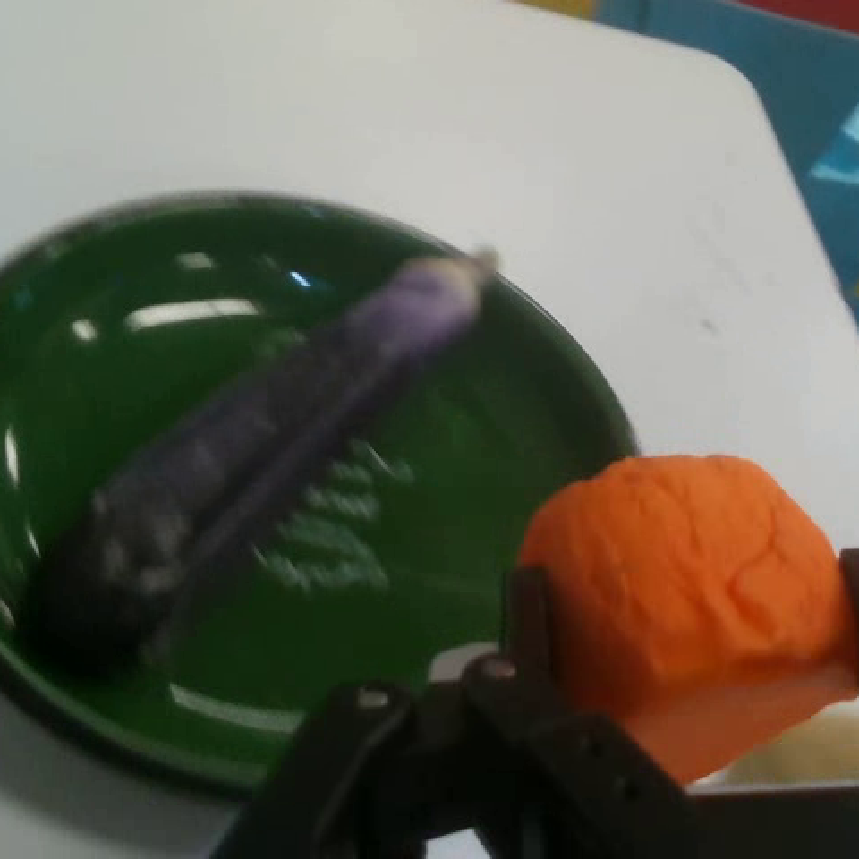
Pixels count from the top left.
Does the purple eggplant at (215, 482) measure less than 2.6 inches from side to side? Format: JSON
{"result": true}
Give me the depth of the purple eggplant at (215, 482). Measure in inches. Format: JSON
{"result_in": 12}
